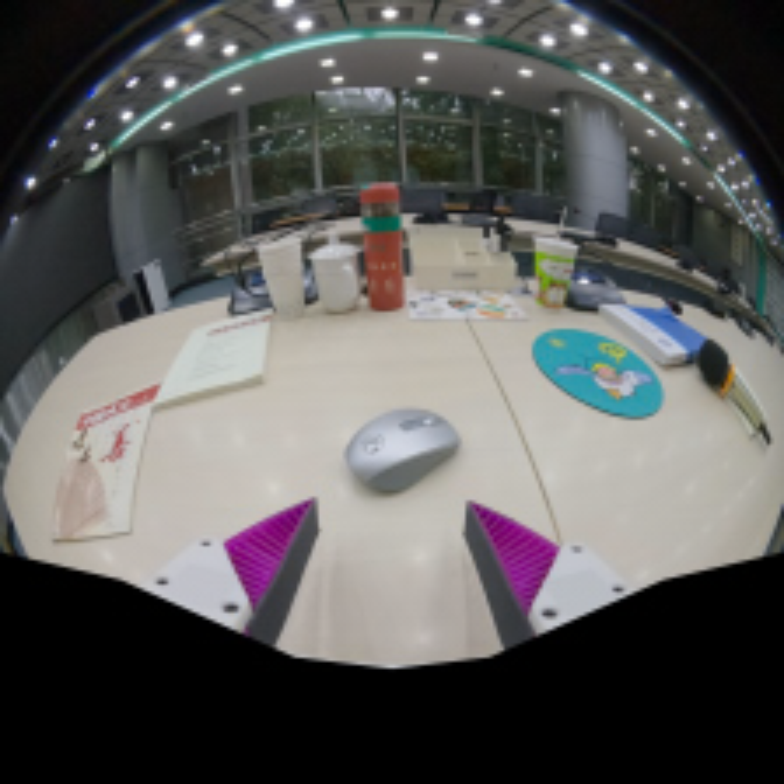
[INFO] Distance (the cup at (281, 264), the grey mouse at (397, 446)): 39.2 cm
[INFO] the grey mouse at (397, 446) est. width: 5.8 cm
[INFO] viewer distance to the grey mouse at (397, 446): 23.6 cm
